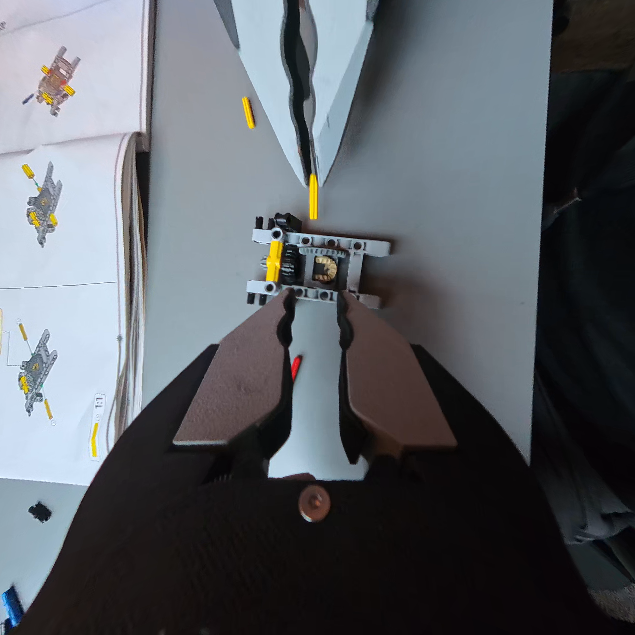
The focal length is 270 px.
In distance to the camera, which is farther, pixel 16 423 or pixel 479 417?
pixel 16 423

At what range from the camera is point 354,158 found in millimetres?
178

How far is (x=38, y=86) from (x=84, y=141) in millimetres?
95

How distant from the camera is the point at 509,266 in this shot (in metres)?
0.155

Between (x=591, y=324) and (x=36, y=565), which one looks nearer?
(x=591, y=324)

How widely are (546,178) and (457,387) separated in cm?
22.5

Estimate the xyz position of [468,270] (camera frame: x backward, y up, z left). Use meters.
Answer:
(-0.159, 0.028, -0.090)

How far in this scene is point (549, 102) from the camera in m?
0.257

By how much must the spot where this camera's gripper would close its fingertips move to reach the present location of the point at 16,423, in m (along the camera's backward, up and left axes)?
(-0.059, -0.099, 0.238)

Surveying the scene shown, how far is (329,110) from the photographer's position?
12.3 centimetres

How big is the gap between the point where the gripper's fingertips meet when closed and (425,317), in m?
0.068

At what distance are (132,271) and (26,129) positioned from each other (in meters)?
0.177

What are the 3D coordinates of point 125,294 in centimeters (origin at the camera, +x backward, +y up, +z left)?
(-19.1, 1.7, 13.8)

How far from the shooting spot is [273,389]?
0.078m

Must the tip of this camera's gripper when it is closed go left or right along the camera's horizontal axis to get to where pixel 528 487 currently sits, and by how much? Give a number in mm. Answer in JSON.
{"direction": "right", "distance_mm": 44}

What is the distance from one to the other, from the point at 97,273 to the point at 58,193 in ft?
0.257

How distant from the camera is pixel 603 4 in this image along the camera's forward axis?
777 mm

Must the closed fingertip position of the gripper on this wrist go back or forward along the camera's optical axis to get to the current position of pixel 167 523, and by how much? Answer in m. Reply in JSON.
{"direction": "back", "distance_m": 0.105}

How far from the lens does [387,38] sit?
0.180 metres

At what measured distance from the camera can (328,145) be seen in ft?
0.439

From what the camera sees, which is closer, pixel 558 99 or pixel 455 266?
pixel 455 266

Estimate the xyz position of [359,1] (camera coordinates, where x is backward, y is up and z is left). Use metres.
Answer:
(-0.103, 0.122, -0.016)

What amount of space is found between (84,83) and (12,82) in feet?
0.277

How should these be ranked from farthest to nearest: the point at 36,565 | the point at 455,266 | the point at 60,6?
the point at 60,6 > the point at 36,565 > the point at 455,266

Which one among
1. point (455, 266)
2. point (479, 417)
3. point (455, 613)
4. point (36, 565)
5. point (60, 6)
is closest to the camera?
point (455, 613)

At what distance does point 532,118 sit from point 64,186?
330mm

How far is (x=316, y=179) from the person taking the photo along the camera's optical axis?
14.7 centimetres
